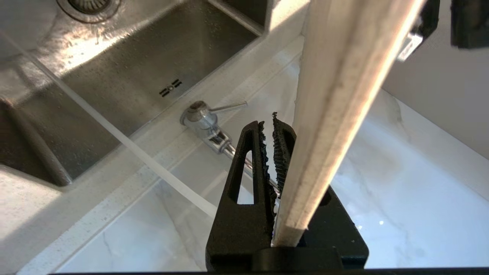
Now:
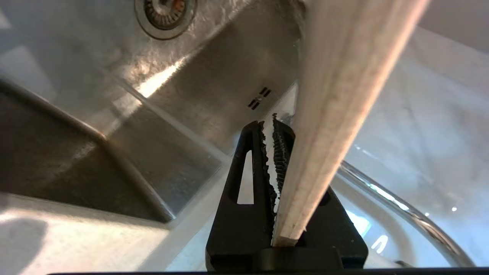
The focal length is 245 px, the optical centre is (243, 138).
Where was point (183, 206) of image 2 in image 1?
[82, 173]
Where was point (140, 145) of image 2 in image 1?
[49, 116]
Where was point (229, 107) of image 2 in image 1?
[142, 92]
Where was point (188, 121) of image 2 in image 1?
[102, 100]
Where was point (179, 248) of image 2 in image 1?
[77, 216]
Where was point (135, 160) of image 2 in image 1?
[42, 129]
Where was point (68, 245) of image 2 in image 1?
out of view
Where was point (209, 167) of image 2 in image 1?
[112, 142]
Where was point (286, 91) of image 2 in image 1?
[196, 85]
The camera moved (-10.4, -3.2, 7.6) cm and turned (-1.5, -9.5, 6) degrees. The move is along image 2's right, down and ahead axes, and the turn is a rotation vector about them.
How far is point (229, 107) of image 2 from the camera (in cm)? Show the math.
Same point in image 1: (142, 92)
Lens distortion: small
Without the rotation = (142, 92) rotated by (1.5, 9.5, -6) degrees = (182, 96)
Parallax in x = 182 - 229 = -47 px
Pixels from centre = 182 - 243 = -61 px
Depth = (focal length * move right - pixels from centre * move ahead) / parallax = (245 * (-10.4) - (-61) * 7.6) / (-47) = (-2548 - (-463.6)) / (-47) = -2084.4 / (-47) = 44.3 cm
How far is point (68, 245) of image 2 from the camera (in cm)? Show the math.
Same point in image 1: out of view, so can't triangulate
Depth ≈ 20.9 cm
